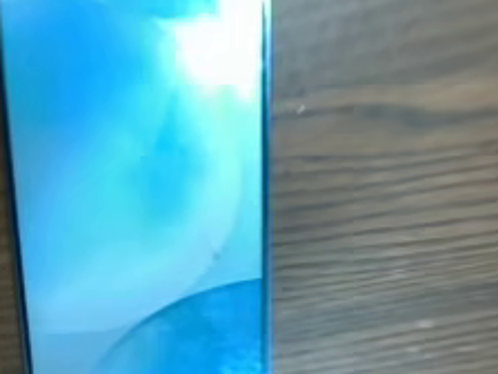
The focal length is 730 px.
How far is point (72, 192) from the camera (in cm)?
20.8
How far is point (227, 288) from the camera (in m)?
0.224
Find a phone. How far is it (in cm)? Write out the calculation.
Position in the image: (132, 12)
Edge pixels: (10, 194), (266, 188)
Span in pixels = sqrt((266 - 10)^2 + (194 - 188)^2) = 256 px
Actual span ≈ 7.4 cm
Depth = focal length * actual span / span in pixels = 730 * 7.4 / 256 = 21.1 cm
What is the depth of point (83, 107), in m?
0.202
